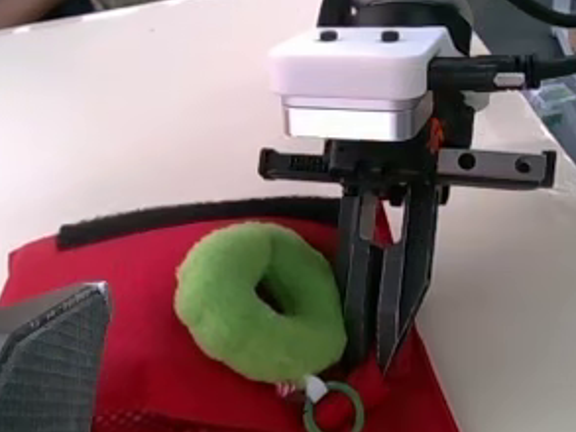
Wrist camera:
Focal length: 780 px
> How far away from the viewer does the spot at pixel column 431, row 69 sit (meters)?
0.221m
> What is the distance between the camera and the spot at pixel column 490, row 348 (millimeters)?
305mm
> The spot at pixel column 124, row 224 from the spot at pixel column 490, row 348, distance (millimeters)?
155mm
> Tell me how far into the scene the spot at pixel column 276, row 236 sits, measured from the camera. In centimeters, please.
27.2cm
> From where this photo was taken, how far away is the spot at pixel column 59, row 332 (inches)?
3.4in
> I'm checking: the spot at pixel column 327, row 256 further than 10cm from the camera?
yes
